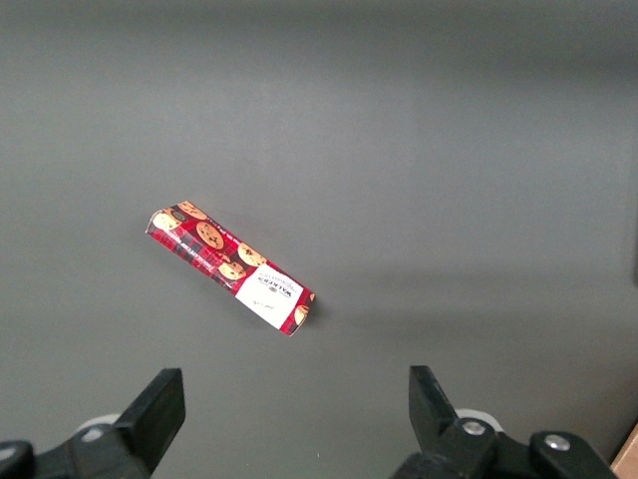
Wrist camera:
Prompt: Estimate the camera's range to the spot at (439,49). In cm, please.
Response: 50.6 cm

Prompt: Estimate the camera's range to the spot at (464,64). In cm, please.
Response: 51.0 cm

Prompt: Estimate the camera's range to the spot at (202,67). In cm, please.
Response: 51.3 cm

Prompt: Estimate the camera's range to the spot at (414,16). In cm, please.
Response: 49.9 cm

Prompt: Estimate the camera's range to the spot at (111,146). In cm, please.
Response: 53.1 cm

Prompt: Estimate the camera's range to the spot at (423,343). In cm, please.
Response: 58.1 cm

